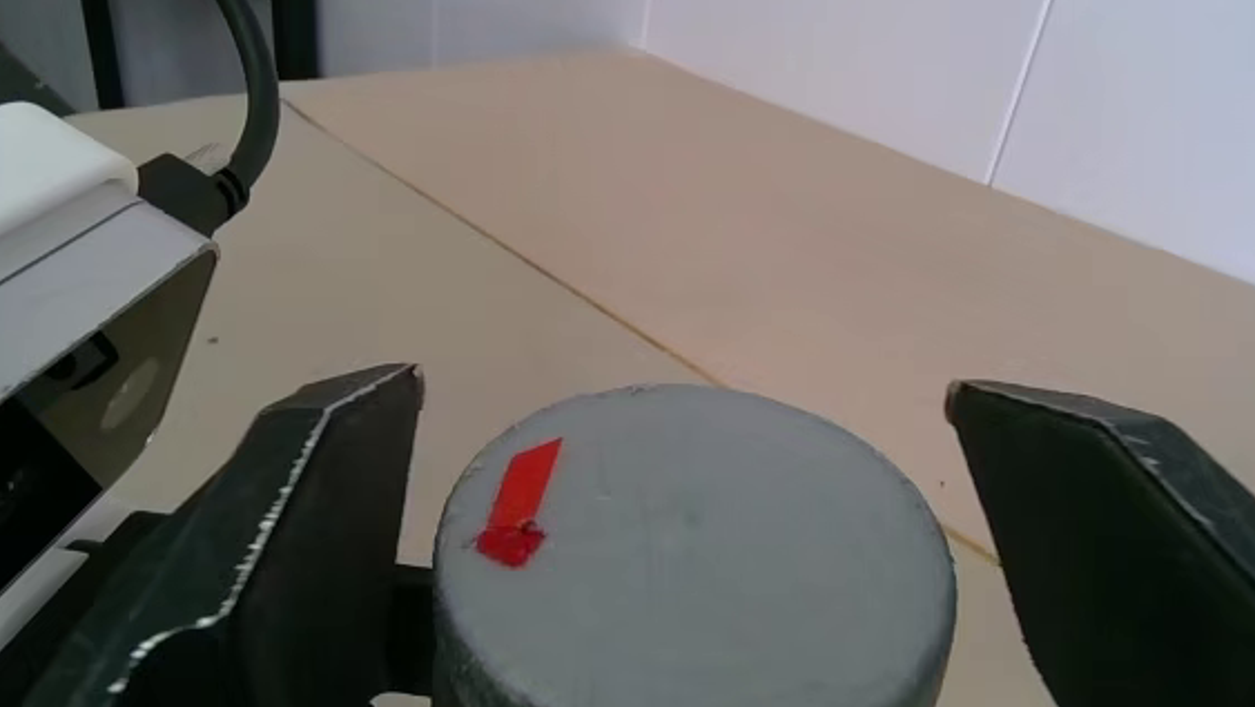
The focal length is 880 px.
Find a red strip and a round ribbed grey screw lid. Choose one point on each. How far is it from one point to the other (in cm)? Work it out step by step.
Red strip: pixel (511, 538), depth: about 7.6 cm
Round ribbed grey screw lid: pixel (689, 578), depth: about 7.2 cm
Gap across the image: about 1.5 cm
Depth gap = 7.6 - 7.2 = 0.4 cm
Straight-line distance = sqrt(gap across the image^2 + depth gap^2) = sqrt(1.5^2 + 0.4^2) = 1.6 cm
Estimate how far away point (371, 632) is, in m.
0.084
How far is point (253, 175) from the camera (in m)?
0.145
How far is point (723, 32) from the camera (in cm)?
82.0
